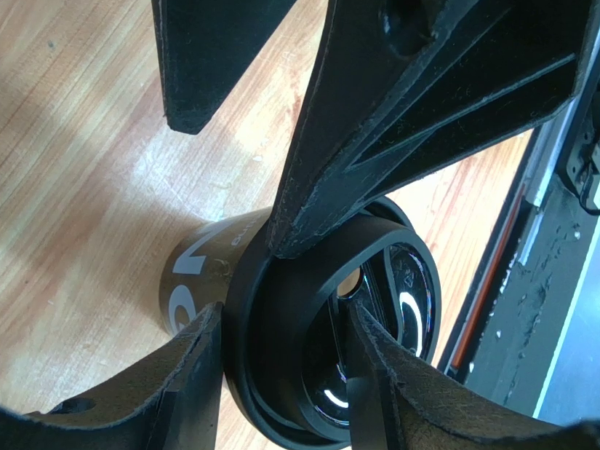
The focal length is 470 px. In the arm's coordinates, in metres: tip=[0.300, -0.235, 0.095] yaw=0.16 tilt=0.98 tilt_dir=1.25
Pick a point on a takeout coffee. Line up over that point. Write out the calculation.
Takeout coffee: at (192, 278)
Going straight down, the gripper lands at: (285, 320)
Gap right in the picture ≈ -0.015 m
Gap up in the picture ≈ 0.010 m
Picture right, in the arm's axes = (cos(yaw), sin(yaw)) = (cos(0.16), sin(0.16)) = (0.987, 0.159)
Picture up, in the arm's axes = (-sin(yaw), cos(yaw)) = (-0.159, 0.987)
Move = gap right × picture right + gap up × picture up = -0.015 × (0.987, 0.159) + 0.010 × (-0.159, 0.987) = (-0.016, 0.007) m
Target = tip + move = (0.300, -0.235) + (-0.016, 0.007) = (0.284, -0.228) m
Distance to move = √((-0.016)² + 0.007²) = 0.017 m
Lined up already (within 0.02 m)? 0.017 < 0.02, so yes
